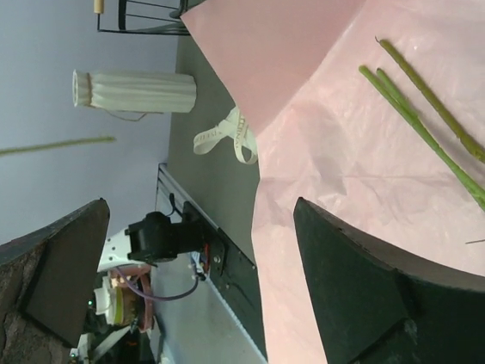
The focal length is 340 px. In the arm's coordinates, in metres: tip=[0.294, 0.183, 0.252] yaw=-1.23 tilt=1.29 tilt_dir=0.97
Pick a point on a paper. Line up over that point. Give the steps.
Paper: pixel (285, 36)
Where the gripper would land: (471, 190)
Gap right in the image ≈ -0.141 m
Gap up in the image ≈ 0.153 m
Image right, in the arm's axes = (cos(yaw), sin(yaw)) = (cos(-1.23), sin(-1.23)) = (0.334, -0.942)
Image up, in the arm's axes = (-sin(yaw), cos(yaw)) = (0.942, 0.334)
Move = gap right × image right + gap up × image up = -0.141 × (0.334, -0.942) + 0.153 × (0.942, 0.334) = (0.097, 0.184) m
Goal = tip + move = (0.294, 0.183) + (0.097, 0.184) = (0.391, 0.367) m
Length of the move = √(0.097² + 0.184²) = 0.208 m
Lined up before moving (within 0.02 m)? 0.208 ≥ 0.02, so no
